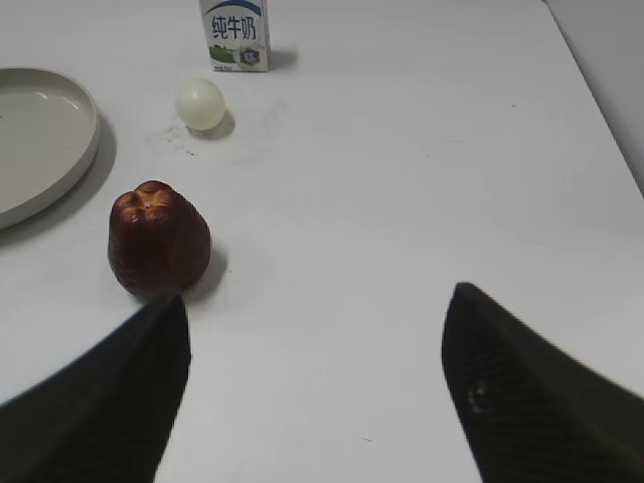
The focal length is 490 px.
For this image, is the surface at [95, 386] less than 17 cm away from the camera? Yes or no? yes
Which one is less deep in the scene, the surface at [463, 170] or the surface at [290, 110]? Reply in plain English. Pretty sure it's the surface at [463, 170].
Who is nearer to the camera, the surface at [48, 442] or the surface at [117, 191]? Reply in plain English. The surface at [48, 442] is nearer the lens.
Compute the depth of the surface at [551, 166] in camera coordinates. Reply in plain English. Looks like 43.8 cm.
Distance, the surface at [95, 386] to the surface at [290, 110]? Reply in plain English. Somewhere around 45.8 cm.
How far away from the viewer does the surface at [302, 457] sit? Reply in plain English. That's 30.9 cm.
